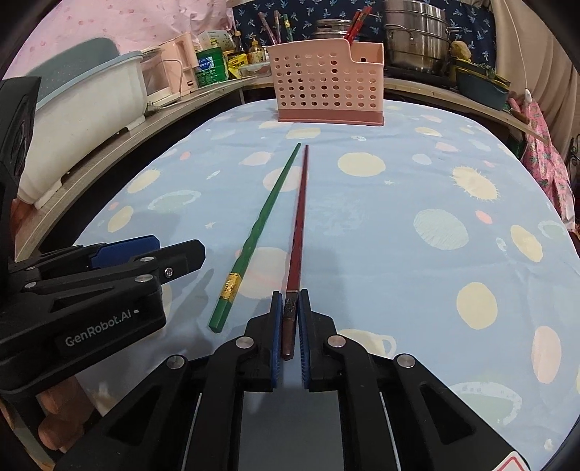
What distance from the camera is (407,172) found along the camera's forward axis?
0.205m

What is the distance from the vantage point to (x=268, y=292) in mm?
137

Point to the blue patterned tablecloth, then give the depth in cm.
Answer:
(398, 236), 15.2 cm

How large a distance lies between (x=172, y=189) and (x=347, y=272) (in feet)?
0.759

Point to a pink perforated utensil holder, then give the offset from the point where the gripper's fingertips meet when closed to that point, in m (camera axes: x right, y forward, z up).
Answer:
(328, 83), offset (0.056, 0.150, 0.282)

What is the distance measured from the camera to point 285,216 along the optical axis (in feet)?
0.593

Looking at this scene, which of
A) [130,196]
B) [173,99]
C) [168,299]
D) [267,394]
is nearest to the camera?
[267,394]

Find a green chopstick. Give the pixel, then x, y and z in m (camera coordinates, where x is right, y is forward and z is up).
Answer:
[259,225], at (-0.025, 0.177, 0.015)

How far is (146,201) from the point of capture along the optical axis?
0.794ft

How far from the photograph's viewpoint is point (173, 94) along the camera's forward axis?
531 mm

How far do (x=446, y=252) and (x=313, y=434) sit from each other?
144mm

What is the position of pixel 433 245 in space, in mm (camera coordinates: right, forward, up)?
(104, 141, -2)

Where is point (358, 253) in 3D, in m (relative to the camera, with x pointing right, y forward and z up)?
(0.045, 0.147, -0.007)

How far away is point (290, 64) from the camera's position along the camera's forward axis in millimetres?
273

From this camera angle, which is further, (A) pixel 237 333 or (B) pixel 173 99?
(B) pixel 173 99

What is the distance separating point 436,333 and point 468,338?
0.92 inches

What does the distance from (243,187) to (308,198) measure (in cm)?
7.1

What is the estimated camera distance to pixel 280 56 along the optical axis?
267mm

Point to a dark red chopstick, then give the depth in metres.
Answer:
[298, 214], 0.179 metres

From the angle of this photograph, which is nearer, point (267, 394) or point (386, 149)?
point (267, 394)

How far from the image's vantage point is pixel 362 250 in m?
0.148
